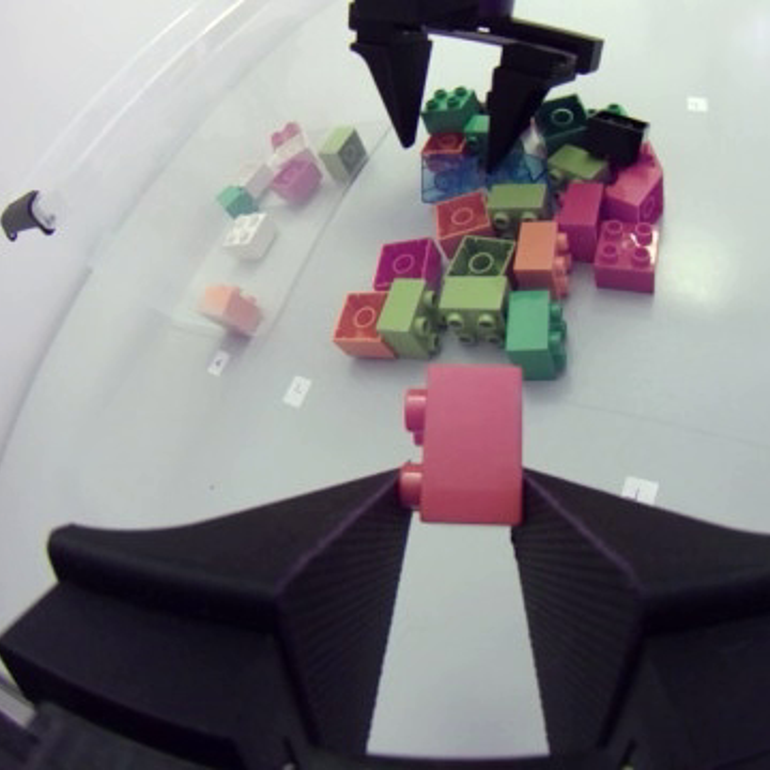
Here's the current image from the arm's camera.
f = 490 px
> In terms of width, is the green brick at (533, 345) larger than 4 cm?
No
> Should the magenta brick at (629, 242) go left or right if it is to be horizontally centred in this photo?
Left
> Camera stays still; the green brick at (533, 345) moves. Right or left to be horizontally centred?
Left
